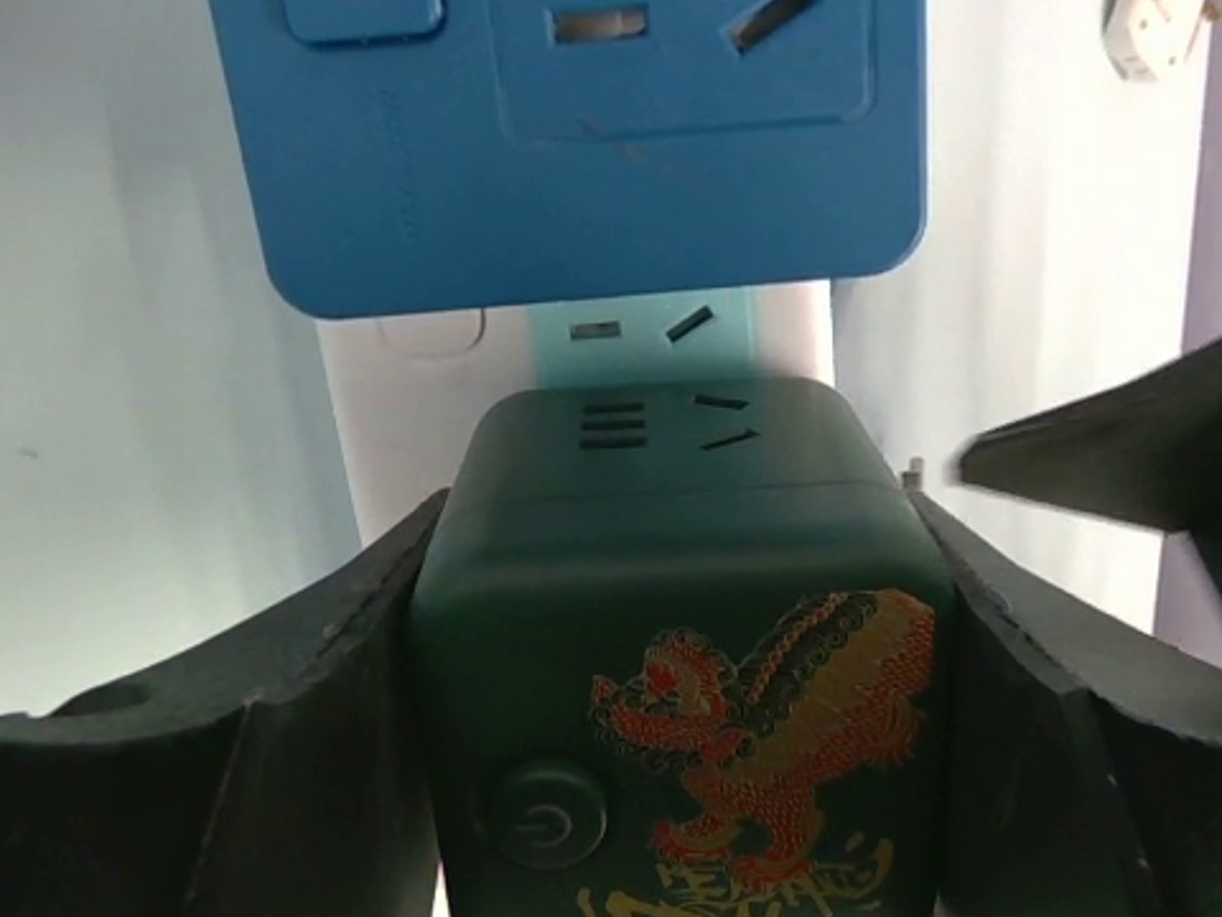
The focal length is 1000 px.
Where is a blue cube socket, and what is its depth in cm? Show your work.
Pixel: (574, 39)
Edge pixels: (222, 48), (922, 48)
Apparent size = 922 - 222 = 700 px
Physical size ≈ 7.2 cm
Depth = focal length * physical size / apparent size = 1000 * 7.2 / 700 = 10.3 cm
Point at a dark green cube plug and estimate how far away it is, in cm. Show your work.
Pixel: (681, 599)
Edge pixels: (418, 696), (942, 666)
Apparent size = sqrt((942 - 418)^2 + (696 - 666)^2) = 525 px
Physical size ≈ 5.0 cm
Depth = focal length * physical size / apparent size = 1000 * 5.0 / 525 = 9.5 cm
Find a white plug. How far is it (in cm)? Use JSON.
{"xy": [1157, 14], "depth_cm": 48.4}
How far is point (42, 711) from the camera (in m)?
0.148
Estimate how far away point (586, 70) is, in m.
0.103
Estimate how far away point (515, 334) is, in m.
0.137
